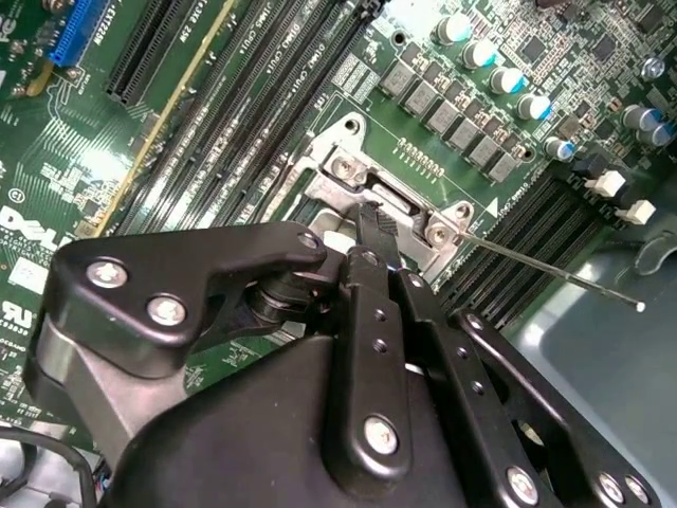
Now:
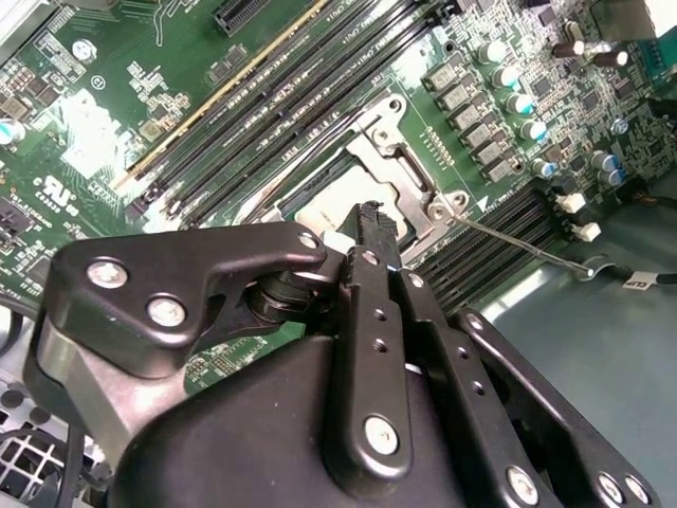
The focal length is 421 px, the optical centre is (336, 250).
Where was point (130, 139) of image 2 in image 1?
hidden
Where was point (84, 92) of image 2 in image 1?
[6, 209]
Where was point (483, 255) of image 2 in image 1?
[509, 267]
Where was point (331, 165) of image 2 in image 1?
[295, 215]
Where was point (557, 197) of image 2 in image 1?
[586, 181]
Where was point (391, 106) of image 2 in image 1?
[348, 127]
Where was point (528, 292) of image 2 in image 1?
[576, 297]
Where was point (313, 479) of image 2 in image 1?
on the gripper
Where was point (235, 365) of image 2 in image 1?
hidden
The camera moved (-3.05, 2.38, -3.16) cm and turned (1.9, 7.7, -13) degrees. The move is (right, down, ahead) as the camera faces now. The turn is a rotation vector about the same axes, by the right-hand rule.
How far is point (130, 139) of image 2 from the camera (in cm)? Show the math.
Same point in image 1: hidden, so can't triangulate
Estimated depth ≈ 17.2 cm
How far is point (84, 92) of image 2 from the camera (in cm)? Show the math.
Same point in image 1: (6, 209)
Lens distortion: small
Corrected for the turn = (6, 209) rotated by (-1.9, -7.7, 13) degrees = (-75, 130)
Disparity in x = -75 - 84 = -159 px
Pixels from centre = -75 - 336 = -411 px
Depth = (focal length × move right - pixels from centre × move ahead) / disparity = (421 × (-3.05) - (-411) × (-3.16)) / (-159) = (-1284.05 - 1298.76) / (-159) = -2582.81 / (-159) = 16.2 cm
